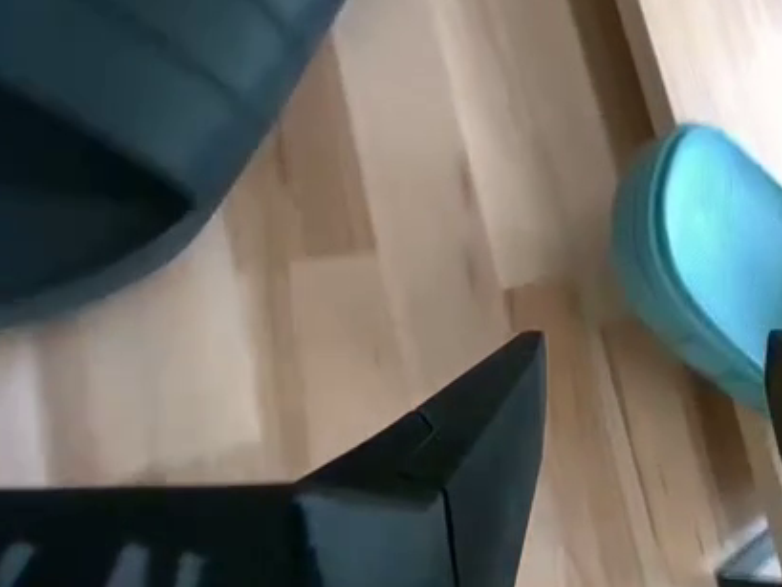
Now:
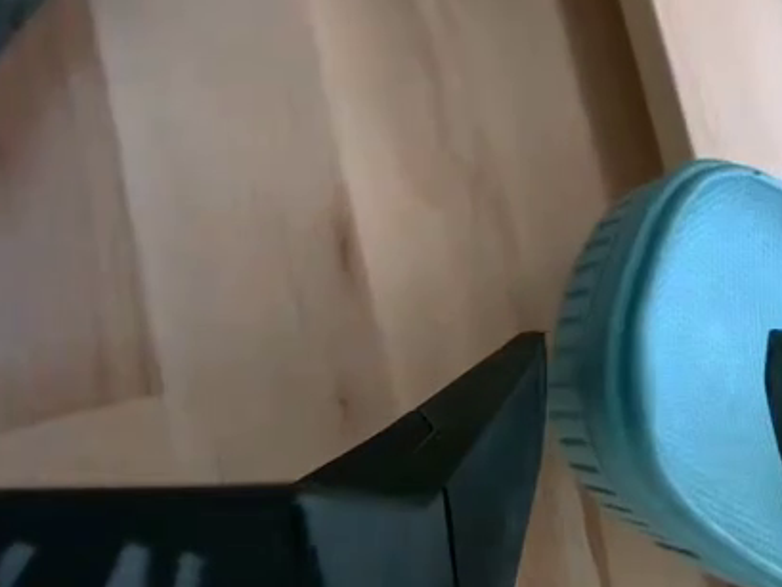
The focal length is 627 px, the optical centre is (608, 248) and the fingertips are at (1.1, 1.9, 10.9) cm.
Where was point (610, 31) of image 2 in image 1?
[610, 54]
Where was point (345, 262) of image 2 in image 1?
[467, 197]
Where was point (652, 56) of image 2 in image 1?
[646, 62]
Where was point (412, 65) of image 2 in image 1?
[496, 77]
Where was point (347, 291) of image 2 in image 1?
[469, 213]
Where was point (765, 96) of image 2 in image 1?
[719, 94]
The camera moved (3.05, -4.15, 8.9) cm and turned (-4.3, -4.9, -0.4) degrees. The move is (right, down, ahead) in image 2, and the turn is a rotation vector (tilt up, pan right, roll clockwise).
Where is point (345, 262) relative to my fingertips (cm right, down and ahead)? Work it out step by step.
Match in image 1: (467, 197)
Lens distortion: small
With the camera's turn undone = (467, 197) rotated by (4.3, 4.9, 0.4) degrees = (522, 150)
Parallax in x = 522 - 345 = 177 px
Pixels from centre = 522 - 608 = -86 px
Depth = (focal length * move right - pixels from centre * move ahead) / parallax = (627 * 3.05 - (-86) * 8.9) / 177 = (1912.35 - (-765.4)) / 177 = 2677.75 / 177 = 15.1 cm
Right of the camera = (x - centre x) * depth / focal length = (345 - 608) * 15.1 / 627 = -6.3 cm
Down from the camera = (y - centre y) * depth / focal length = (262 - 248) * 15.1 / 627 = 0.3 cm
From the fingertips = (right, down, depth) - fingertips = (-6.3, 0.3, 15.1) - (1.1, 1.9, 10.9) = (-7.4, -1.6, 4.2) cm
Between the fingers? no
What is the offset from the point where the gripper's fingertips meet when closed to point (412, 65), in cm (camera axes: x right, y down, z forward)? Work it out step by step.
Match in image 1: (496, 77)
Lens distortion: small
With the camera's turn undone = (496, 77) rotated by (4.3, 4.9, 0.4) degrees = (550, 27)
Parallax in x = 550 - 412 = 138 px
Pixels from centre = 550 - 608 = -58 px
Depth = (focal length * move right - pixels from centre * move ahead) / parallax = (627 * 3.05 - (-58) * 8.9) / 138 = (1912.35 - (-516.2)) / 138 = 2428.55 / 138 = 17.6 cm
Right of the camera = (x - centre x) * depth / focal length = (412 - 608) * 17.6 / 627 = -5.5 cm
Down from the camera = (y - centre y) * depth / focal length = (65 - 248) * 17.6 / 627 = -5.1 cm
From the fingertips = (right, down, depth) - fingertips = (-5.5, -5.1, 17.6) - (1.1, 1.9, 10.9) = (-6.6, -7.0, 6.7) cm
Between the fingers? no
